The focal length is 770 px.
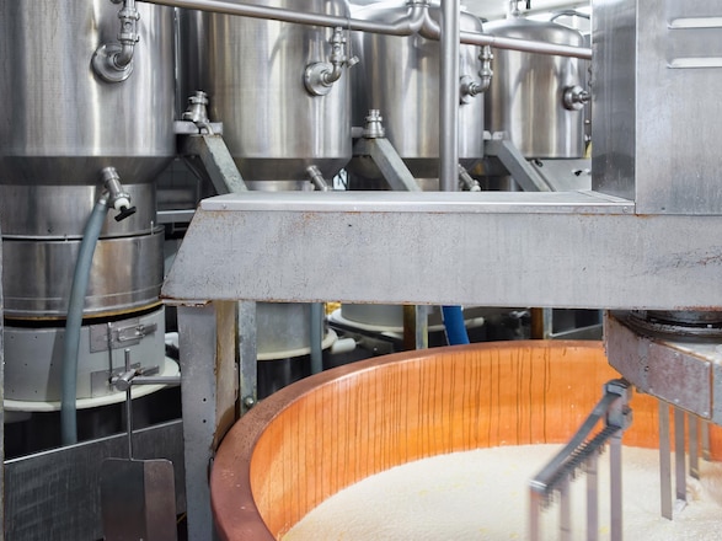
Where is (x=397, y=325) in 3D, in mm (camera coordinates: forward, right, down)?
(2781, 133, 197)

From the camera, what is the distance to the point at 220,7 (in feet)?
6.27

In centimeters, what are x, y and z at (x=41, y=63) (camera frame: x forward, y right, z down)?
(171, -71, -46)

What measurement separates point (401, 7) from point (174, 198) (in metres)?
1.05

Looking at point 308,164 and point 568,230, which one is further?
point 308,164

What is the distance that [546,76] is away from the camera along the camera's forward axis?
3.07 meters

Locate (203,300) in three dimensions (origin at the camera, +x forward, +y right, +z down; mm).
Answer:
(821, -167, 32)

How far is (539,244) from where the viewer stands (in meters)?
0.75

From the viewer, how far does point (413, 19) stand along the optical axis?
2.45 metres

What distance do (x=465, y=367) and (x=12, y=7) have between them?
4.09ft

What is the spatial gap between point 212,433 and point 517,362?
2.54ft

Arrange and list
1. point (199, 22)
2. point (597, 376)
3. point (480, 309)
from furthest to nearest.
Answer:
point (480, 309) → point (199, 22) → point (597, 376)

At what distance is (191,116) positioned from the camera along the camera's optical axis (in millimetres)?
2077

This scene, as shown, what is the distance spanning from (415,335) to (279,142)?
2.36 ft

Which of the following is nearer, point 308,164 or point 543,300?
point 543,300

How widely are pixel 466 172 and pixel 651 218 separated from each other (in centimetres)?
212

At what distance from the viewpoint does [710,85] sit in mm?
716

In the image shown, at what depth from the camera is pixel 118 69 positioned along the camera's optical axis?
5.77ft

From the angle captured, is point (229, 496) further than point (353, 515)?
No

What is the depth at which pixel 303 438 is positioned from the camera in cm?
128

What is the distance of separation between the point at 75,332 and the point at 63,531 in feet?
1.48

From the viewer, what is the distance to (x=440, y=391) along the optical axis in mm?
1526

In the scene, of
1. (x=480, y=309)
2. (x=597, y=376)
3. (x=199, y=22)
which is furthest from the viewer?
(x=480, y=309)
